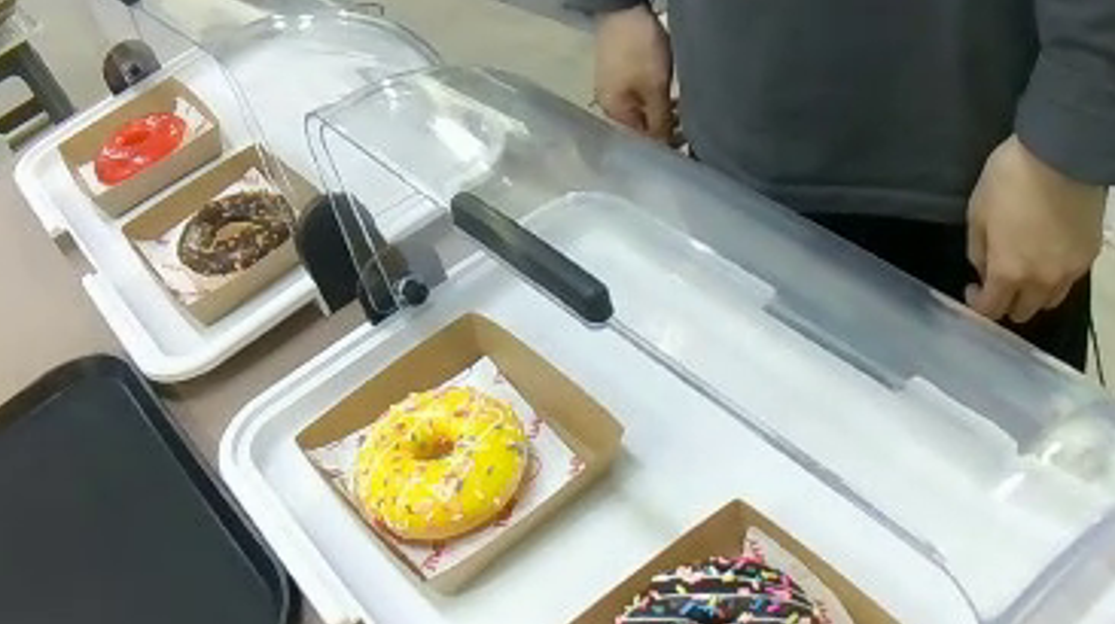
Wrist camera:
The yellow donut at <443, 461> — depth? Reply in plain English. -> The depth at the yellow donut at <443, 461> is 55.4 cm.
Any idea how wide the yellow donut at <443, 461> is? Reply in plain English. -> The real width of the yellow donut at <443, 461> is roughly 9.2 cm.
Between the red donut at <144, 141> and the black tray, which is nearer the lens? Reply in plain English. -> Between the black tray and the red donut at <144, 141>, the lens is nearest to the black tray.
